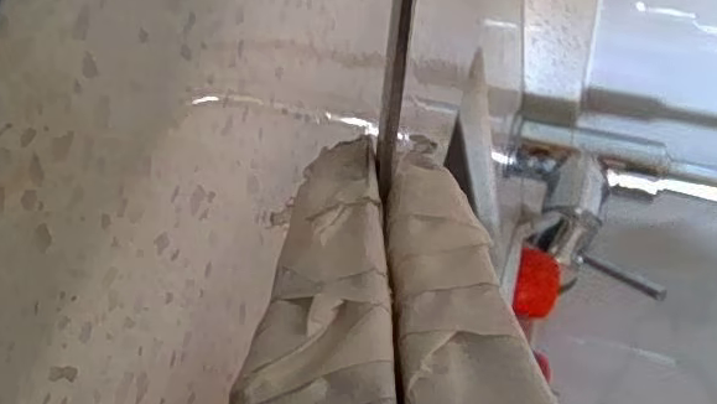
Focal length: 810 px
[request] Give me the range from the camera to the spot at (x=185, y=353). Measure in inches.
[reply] 6.6 inches
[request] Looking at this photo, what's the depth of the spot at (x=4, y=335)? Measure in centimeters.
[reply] 10.7 centimeters
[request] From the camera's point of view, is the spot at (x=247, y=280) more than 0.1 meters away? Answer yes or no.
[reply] yes
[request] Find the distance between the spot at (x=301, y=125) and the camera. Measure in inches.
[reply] 8.0 inches
